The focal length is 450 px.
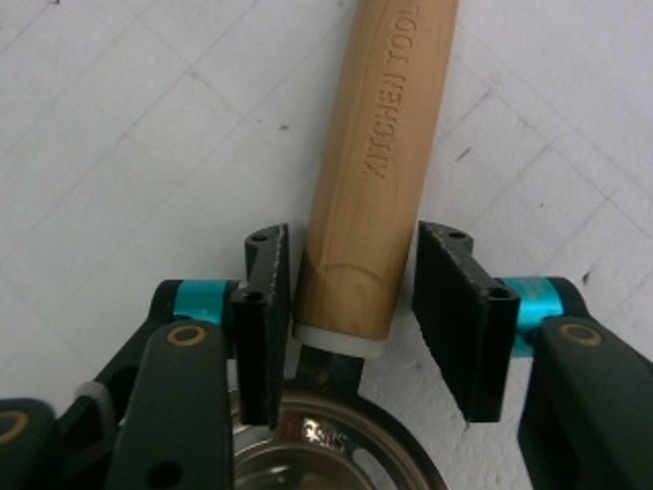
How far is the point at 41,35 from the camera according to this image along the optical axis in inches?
4.29

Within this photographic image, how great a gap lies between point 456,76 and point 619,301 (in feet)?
0.218

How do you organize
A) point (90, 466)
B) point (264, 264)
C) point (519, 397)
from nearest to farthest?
point (90, 466) → point (264, 264) → point (519, 397)

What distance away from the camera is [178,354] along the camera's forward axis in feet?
0.198

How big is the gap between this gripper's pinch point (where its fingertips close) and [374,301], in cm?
2.2

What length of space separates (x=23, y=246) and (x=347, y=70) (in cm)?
9.0

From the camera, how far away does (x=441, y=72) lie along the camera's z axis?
9.8cm

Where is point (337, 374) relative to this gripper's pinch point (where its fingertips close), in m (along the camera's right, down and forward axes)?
(-0.002, 0.021, -0.020)

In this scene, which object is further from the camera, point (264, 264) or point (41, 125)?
point (41, 125)

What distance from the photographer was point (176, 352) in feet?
0.199

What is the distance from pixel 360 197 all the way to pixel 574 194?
0.055m

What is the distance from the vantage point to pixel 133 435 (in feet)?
0.152

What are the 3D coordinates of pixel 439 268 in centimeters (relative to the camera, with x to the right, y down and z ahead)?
(2.0, 0.4, 8.1)

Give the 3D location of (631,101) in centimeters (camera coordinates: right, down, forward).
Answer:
(7.4, -3.5, 11.0)

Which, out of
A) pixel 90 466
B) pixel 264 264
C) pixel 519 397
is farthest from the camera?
pixel 519 397

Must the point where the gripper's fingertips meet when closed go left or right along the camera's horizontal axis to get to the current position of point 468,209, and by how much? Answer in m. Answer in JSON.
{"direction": "right", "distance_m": 0.030}

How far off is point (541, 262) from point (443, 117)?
0.042 m

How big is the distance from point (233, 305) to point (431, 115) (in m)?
0.060

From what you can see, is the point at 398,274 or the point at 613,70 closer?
the point at 398,274

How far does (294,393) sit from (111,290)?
5.4 centimetres

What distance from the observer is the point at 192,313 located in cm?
7.3

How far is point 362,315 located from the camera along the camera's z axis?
0.092 metres

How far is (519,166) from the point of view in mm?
109

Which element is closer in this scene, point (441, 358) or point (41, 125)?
point (441, 358)

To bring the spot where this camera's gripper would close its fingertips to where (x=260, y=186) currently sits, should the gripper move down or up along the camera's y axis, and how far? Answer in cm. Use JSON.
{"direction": "up", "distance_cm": 2.1}

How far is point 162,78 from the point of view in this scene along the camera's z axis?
10.9 cm

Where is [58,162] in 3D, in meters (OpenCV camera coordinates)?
(-0.067, -0.021, 0.108)
